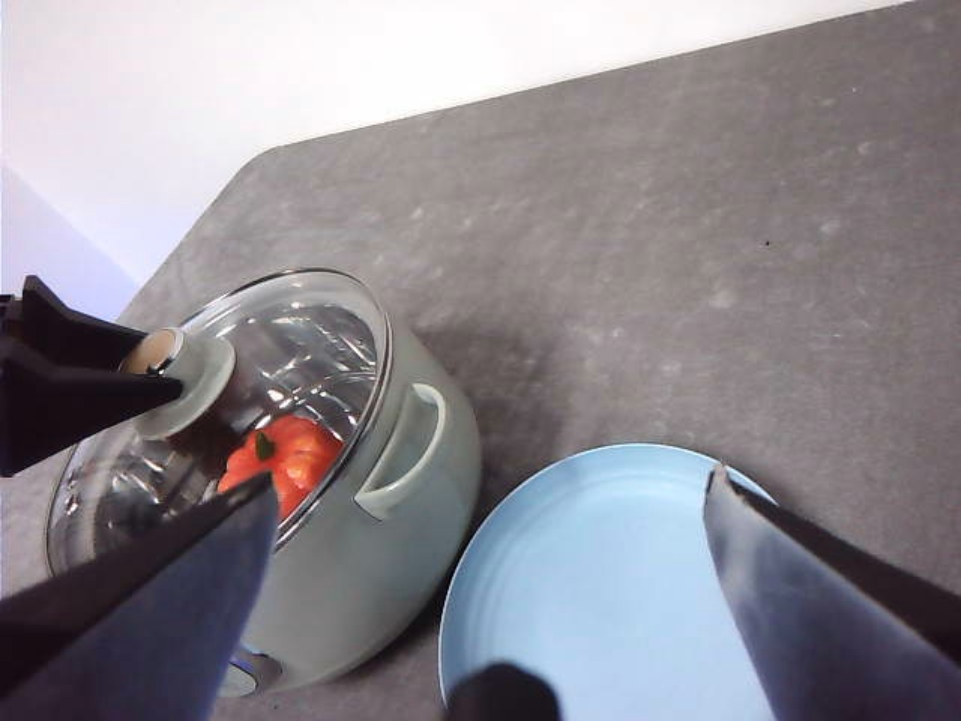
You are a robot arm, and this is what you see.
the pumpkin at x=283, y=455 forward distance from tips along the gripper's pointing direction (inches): 9.5
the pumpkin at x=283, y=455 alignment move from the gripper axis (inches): 4.9 left / 5.0 down
